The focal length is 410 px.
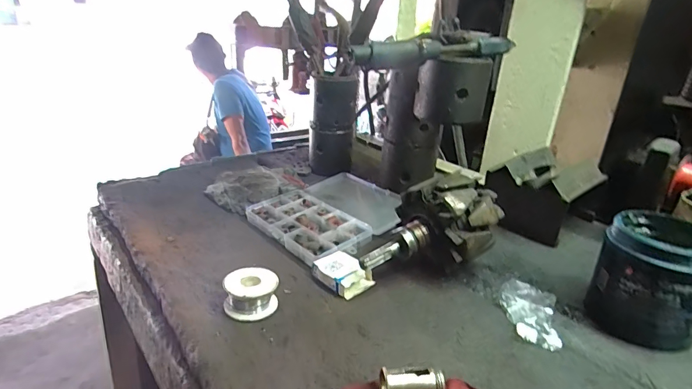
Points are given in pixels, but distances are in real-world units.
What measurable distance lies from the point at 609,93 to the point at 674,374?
77.5 cm

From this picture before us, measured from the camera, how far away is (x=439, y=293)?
0.437 metres

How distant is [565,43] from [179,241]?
2.297 ft

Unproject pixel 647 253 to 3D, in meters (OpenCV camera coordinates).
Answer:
(0.269, 0.053, 0.362)

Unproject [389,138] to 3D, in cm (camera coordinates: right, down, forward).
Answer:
(6.9, -8.8, 63.6)

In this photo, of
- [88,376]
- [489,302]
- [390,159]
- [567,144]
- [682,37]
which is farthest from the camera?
[88,376]

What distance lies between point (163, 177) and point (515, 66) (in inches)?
26.88

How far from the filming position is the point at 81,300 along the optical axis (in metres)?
2.087

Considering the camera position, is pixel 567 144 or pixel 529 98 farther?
pixel 567 144

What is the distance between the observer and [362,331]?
385 mm

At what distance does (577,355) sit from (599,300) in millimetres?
67

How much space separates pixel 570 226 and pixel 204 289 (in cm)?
51.5

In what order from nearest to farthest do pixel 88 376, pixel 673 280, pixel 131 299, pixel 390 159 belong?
1. pixel 673 280
2. pixel 131 299
3. pixel 390 159
4. pixel 88 376

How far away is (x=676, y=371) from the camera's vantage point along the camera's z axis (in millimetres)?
350

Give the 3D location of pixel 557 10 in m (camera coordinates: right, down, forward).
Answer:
(0.366, -0.318, 0.701)

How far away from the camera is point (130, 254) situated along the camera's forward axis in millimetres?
517

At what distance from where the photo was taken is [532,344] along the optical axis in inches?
14.68

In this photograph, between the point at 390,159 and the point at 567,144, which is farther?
the point at 567,144

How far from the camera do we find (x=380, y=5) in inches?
27.00

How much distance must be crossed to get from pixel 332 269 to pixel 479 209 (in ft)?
0.569

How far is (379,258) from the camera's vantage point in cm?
42.5

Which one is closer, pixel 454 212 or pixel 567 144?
pixel 454 212

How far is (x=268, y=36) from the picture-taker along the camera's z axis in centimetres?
242.7
